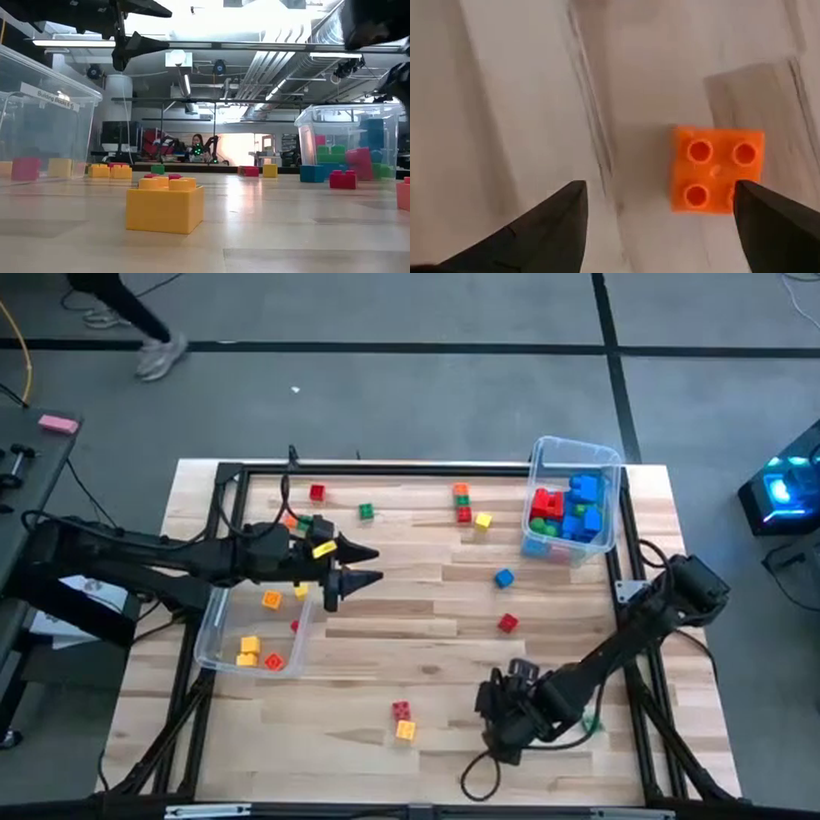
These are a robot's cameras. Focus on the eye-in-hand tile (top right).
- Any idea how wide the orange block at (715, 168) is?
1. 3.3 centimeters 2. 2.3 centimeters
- 1.
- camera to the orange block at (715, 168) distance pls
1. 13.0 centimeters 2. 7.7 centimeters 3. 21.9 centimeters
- 1.
